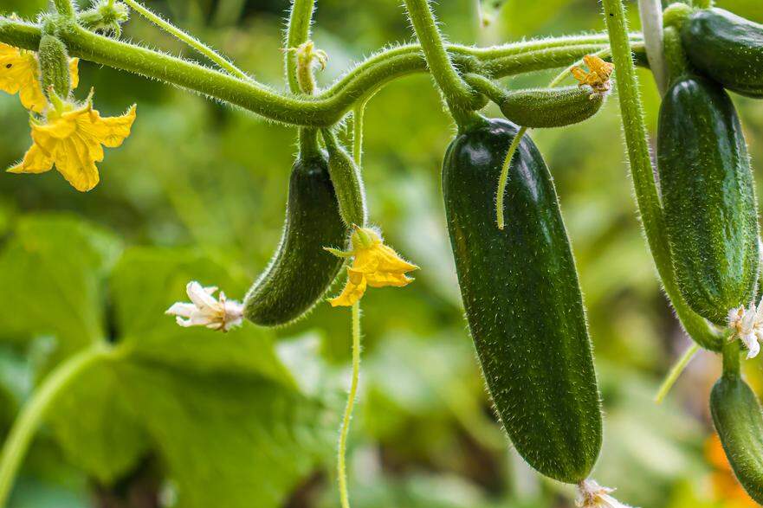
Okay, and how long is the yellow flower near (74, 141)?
1.6 in
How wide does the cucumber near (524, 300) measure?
1.4 in
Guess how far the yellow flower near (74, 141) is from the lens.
17.4 in
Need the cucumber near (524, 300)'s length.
4.5 in
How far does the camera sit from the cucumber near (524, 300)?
18.0 in
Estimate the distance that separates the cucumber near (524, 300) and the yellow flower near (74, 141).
5.6 in
